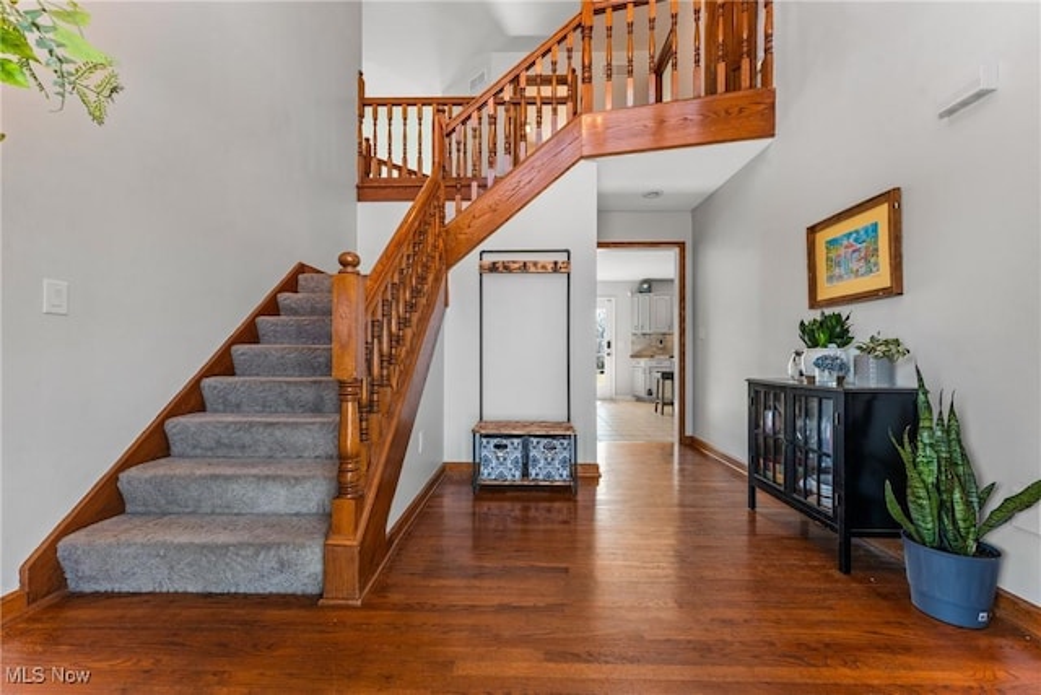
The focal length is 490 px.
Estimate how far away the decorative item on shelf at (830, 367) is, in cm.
235.2
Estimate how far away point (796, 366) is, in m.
2.750
